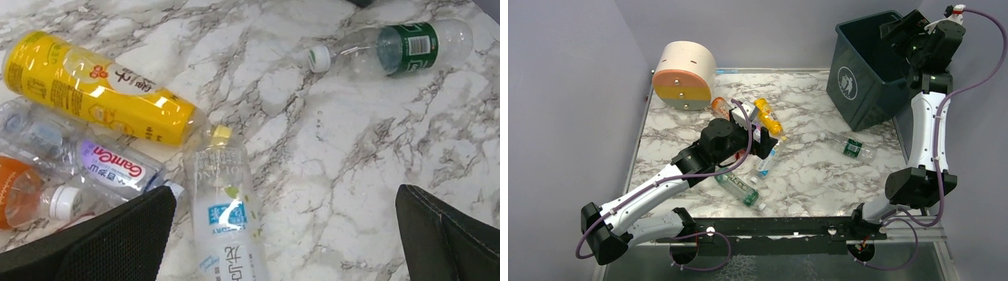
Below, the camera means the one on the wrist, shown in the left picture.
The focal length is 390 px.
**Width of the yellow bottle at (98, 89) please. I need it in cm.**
6.4

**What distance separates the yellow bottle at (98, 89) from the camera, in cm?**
37.0

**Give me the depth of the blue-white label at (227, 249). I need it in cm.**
33.4

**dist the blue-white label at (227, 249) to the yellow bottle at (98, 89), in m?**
0.196

